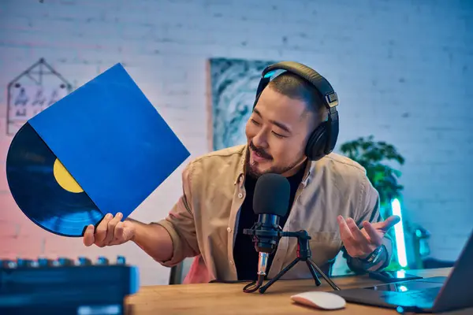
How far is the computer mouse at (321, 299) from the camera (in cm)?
86.9
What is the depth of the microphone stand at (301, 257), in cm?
112.1
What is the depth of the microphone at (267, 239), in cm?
104.8
